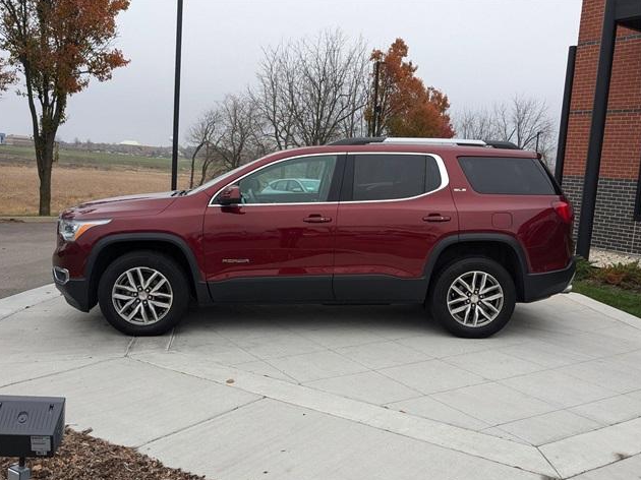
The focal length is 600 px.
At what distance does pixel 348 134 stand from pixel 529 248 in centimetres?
2267

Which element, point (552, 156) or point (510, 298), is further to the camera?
point (552, 156)

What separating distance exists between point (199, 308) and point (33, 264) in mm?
4131

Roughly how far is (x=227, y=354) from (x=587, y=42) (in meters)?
10.7

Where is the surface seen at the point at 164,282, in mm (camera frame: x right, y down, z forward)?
(-1429, 386, 5509)

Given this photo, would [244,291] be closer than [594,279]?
Yes

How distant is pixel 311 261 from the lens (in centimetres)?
558

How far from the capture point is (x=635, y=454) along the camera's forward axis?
3573 mm

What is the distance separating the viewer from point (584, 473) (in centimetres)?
330

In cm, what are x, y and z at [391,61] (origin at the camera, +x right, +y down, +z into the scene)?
(334, -844, 2847)

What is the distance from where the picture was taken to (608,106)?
38.5 feet

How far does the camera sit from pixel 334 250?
5.58 meters

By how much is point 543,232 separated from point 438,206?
1.04 meters

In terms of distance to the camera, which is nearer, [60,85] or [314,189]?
[314,189]

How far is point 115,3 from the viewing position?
17490mm

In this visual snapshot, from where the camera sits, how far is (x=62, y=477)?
303 centimetres

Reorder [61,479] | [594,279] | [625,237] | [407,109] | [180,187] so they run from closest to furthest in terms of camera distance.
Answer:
[61,479] → [594,279] → [625,237] → [407,109] → [180,187]

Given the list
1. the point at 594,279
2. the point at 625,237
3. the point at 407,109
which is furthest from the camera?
the point at 407,109

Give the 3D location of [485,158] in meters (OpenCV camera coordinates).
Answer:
(1.62, -0.80, 5.91)

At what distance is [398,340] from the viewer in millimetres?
5650

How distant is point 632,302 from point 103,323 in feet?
20.5

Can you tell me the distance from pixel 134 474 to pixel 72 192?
1678 inches

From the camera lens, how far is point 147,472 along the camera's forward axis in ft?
10.2
